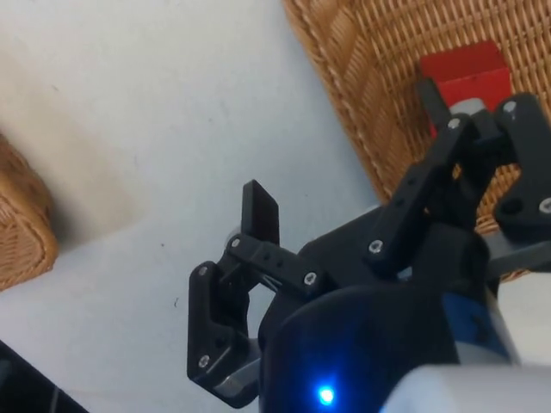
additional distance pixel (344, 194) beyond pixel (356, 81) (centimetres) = 11.1
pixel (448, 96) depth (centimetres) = 32.9
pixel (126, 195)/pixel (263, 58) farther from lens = pixel (126, 195)
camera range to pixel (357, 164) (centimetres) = 44.0
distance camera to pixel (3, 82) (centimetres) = 42.4
